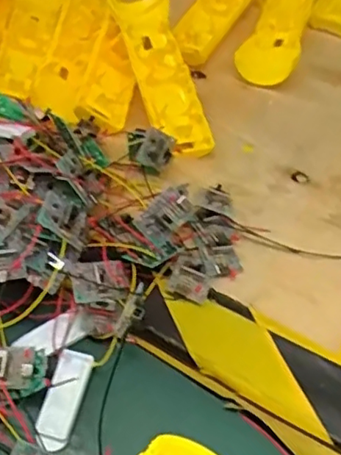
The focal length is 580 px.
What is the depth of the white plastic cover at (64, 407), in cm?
35.0
